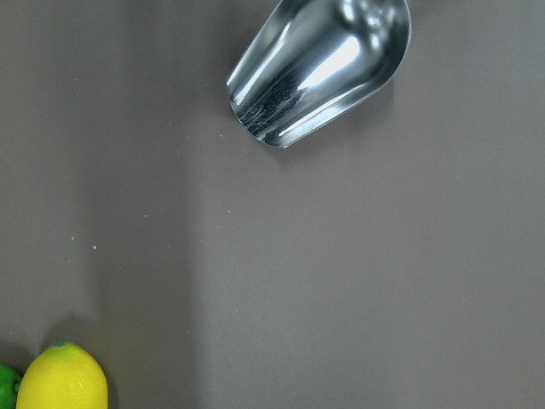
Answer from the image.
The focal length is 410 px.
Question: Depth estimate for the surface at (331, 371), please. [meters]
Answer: 0.359 meters

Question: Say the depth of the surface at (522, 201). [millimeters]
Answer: 342 millimeters

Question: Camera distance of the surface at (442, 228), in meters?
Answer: 0.344 meters

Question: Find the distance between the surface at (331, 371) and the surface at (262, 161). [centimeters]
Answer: 19.1 centimeters

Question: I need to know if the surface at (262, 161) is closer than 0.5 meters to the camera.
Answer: yep

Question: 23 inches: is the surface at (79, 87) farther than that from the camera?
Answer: nope

